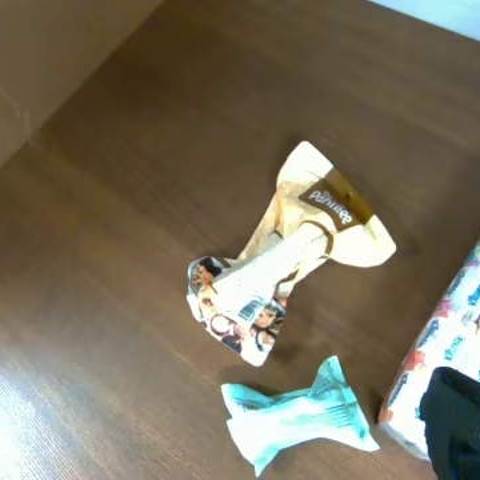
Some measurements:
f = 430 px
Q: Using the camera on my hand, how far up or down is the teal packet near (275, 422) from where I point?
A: down 23.0 cm
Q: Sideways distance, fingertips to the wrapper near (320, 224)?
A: right 10.7 cm
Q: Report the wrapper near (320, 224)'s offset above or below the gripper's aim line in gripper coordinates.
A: down 10.2 cm
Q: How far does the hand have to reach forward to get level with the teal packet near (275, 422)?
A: 19.4 cm
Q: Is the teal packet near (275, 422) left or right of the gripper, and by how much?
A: right 5.4 cm
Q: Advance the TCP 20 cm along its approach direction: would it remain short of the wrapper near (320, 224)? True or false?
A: true
